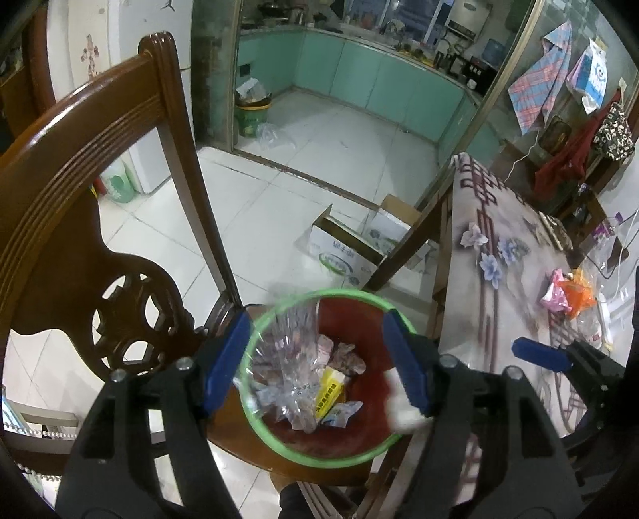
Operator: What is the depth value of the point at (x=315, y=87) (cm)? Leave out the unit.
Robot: 219.9
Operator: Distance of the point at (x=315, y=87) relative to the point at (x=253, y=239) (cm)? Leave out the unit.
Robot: 200.3
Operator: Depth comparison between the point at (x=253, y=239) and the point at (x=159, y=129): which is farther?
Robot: point at (x=253, y=239)
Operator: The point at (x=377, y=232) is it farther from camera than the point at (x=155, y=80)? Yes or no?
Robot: Yes
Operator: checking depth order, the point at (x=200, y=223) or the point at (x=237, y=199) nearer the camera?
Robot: point at (x=200, y=223)
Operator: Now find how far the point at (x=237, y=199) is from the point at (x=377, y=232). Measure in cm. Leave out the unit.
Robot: 75.5
